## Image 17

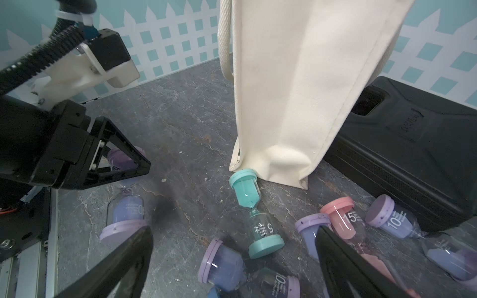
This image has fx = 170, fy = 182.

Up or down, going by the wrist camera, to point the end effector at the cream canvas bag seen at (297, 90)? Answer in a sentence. The gripper should go up.
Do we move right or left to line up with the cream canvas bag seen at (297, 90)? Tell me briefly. Looks like right.
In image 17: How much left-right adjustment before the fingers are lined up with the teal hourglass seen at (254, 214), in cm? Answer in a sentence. It comes to 2.5 centimetres right.
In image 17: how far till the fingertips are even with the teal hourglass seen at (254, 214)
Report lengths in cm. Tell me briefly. Roughly 9.6 centimetres.
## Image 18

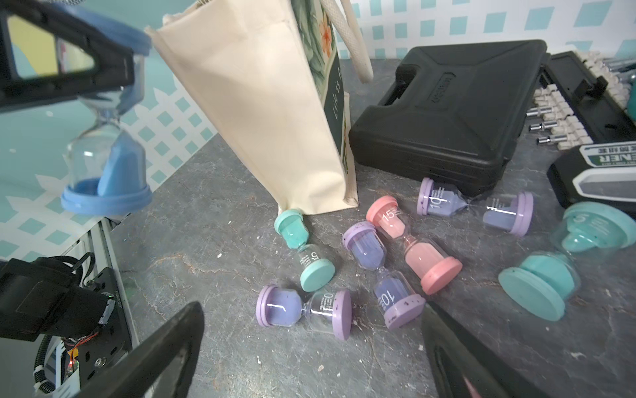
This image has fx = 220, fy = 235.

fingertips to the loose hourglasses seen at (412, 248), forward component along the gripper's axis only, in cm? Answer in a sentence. The loose hourglasses seen at (412, 248) are 11.7 centimetres ahead.
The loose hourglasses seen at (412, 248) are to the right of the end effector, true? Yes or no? yes
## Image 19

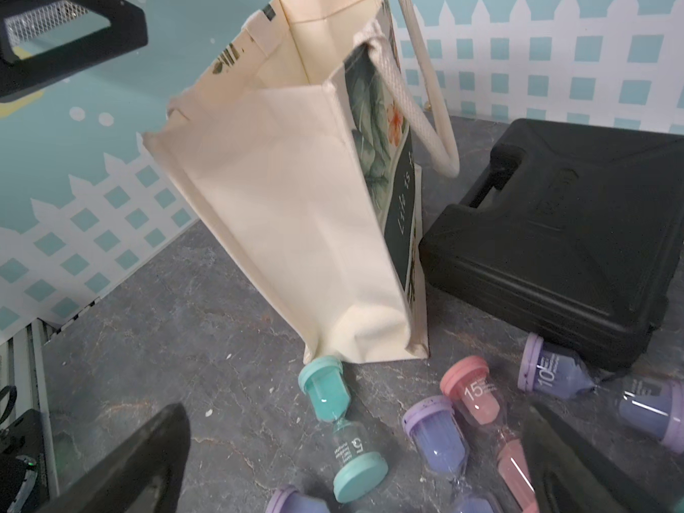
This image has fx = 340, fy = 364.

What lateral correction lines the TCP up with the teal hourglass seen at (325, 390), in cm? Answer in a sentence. It comes to 3.0 centimetres left.
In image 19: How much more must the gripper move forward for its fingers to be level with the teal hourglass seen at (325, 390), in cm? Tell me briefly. 15.3 centimetres along the approach axis.
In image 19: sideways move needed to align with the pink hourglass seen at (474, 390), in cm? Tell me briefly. Roughly 8.9 centimetres right for the pink hourglass seen at (474, 390).
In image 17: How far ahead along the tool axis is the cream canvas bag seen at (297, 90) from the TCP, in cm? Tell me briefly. About 12.6 centimetres.
